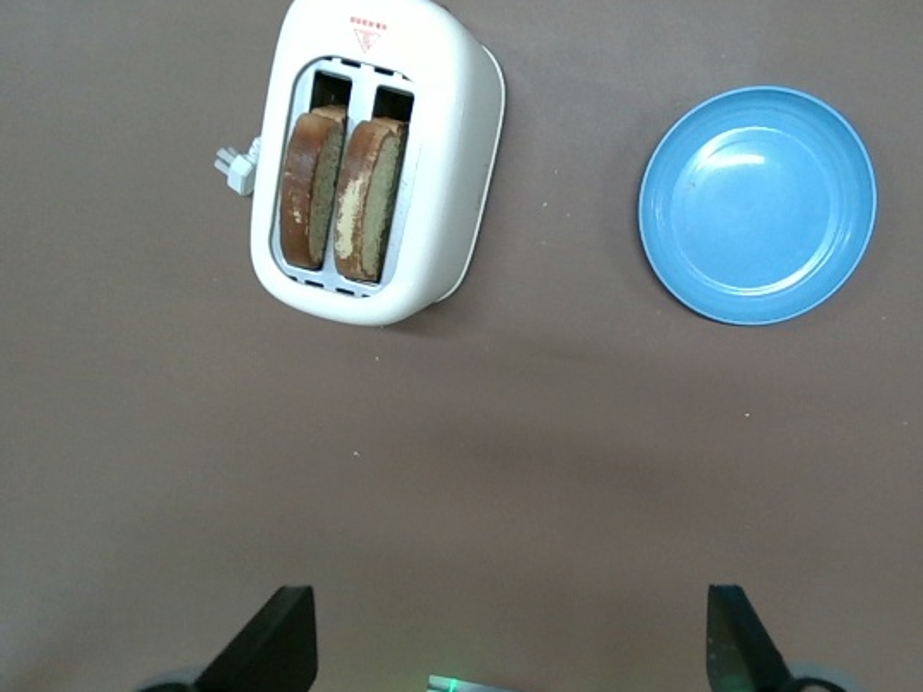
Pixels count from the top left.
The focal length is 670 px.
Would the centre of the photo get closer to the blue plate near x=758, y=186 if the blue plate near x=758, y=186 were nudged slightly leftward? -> yes
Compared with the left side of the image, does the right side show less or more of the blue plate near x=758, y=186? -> more
